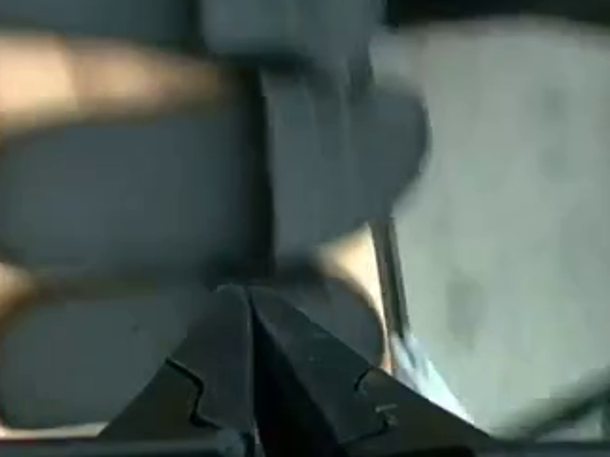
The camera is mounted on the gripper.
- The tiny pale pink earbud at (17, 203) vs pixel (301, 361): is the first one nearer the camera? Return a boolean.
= tiny pale pink earbud not visible
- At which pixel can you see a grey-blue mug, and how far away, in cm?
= can't see any grey-blue mug
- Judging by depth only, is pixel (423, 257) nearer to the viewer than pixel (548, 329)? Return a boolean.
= true
